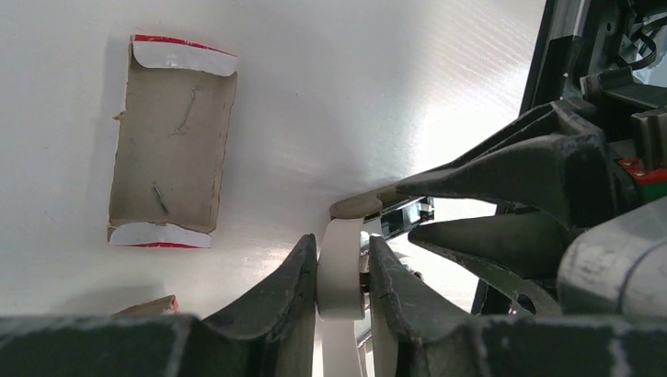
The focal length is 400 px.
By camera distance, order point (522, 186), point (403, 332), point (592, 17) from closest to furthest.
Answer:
point (403, 332) < point (522, 186) < point (592, 17)

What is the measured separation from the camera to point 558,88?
29.1 cm

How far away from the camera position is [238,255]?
0.590 ft

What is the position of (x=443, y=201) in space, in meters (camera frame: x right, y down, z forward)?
(0.069, 0.008, 0.245)

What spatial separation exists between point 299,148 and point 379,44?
70 mm

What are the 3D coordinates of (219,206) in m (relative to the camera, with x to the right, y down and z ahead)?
(-0.049, 0.008, 0.173)

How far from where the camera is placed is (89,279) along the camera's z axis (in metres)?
0.151

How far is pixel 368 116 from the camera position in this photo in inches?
8.16

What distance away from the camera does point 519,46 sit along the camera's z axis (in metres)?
0.264

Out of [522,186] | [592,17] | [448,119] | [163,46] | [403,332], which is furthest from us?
[592,17]

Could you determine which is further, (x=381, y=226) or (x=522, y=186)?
(x=381, y=226)

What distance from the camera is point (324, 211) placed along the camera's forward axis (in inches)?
7.89

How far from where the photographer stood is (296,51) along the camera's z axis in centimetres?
18.3

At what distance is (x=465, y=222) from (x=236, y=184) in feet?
0.353

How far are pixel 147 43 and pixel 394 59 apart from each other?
0.120 metres

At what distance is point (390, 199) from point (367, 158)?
0.082ft

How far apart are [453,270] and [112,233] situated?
0.646 ft

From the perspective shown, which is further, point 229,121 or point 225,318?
point 229,121

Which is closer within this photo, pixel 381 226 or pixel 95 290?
pixel 95 290

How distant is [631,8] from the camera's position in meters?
0.304

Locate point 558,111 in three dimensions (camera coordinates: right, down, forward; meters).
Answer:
(0.081, -0.028, 0.139)

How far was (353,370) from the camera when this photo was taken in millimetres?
150

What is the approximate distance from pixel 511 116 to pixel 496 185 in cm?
15.9
